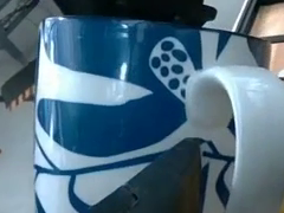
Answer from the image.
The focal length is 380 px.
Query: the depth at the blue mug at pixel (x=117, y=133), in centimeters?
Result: Somewhere near 10.7 centimeters.
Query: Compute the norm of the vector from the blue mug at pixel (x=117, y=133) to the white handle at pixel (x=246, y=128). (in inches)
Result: I get 1.4 inches.
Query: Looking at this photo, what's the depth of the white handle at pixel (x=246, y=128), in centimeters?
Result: I'd say 9.1 centimeters.
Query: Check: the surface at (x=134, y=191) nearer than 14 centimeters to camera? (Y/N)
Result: Y
